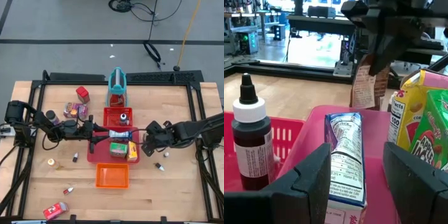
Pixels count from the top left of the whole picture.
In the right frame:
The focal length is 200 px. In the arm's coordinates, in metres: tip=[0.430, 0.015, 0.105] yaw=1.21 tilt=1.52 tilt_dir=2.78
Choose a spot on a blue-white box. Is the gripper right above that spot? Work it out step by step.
Blue-white box: pixel (343, 163)
Spot straight below the gripper: (349, 196)
Error right in the image ≈ -0.003 m
Error up in the image ≈ 0.023 m
Image right, in the arm's axes = (cos(yaw), sin(yaw)) = (cos(1.21), sin(1.21)) = (0.353, 0.936)
Image up, in the arm's axes = (-sin(yaw), cos(yaw)) = (-0.936, 0.353)
Move = error right × image right + error up × image up = -0.003 × (0.353, 0.936) + 0.023 × (-0.936, 0.353) = (-0.023, 0.005) m
Goal = tip + move = (0.430, 0.015) + (-0.023, 0.005) = (0.407, 0.020) m
Distance to move = √((-0.023)² + 0.005²) = 0.024 m
Lined up (within 0.02 m)? 0.024 ≥ 0.02, so no
